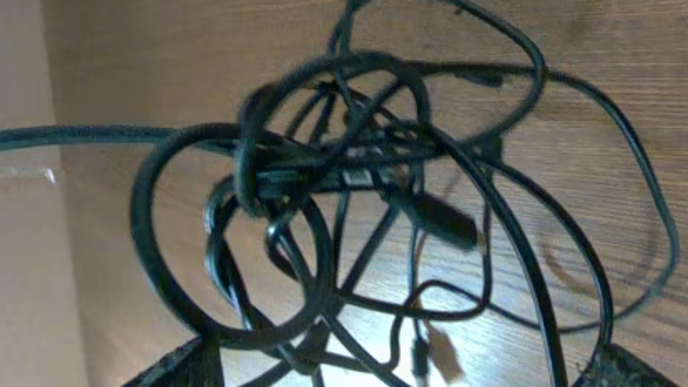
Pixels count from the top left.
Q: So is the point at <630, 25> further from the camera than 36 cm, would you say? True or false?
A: false
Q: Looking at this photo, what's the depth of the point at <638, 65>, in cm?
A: Somewhere near 20.5 cm.
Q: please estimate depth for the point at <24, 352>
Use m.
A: 0.838 m or so.
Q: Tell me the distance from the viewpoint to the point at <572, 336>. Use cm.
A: Close to 24.9 cm.
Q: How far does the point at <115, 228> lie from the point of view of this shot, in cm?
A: Estimated at 69.9 cm.
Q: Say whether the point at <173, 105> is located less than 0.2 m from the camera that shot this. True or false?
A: false
